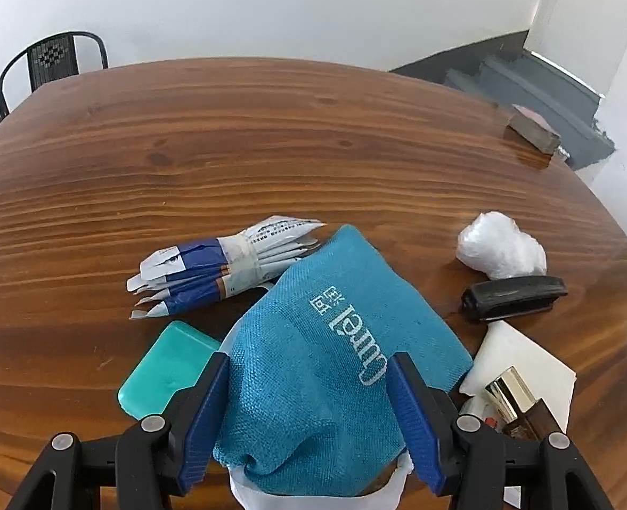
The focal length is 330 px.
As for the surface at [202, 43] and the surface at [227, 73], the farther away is the surface at [202, 43].
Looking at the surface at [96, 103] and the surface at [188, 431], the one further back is the surface at [96, 103].
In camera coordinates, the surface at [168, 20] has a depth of 1.20 m.
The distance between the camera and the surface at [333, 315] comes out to 0.13 m.
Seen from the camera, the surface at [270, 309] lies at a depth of 0.12 m.
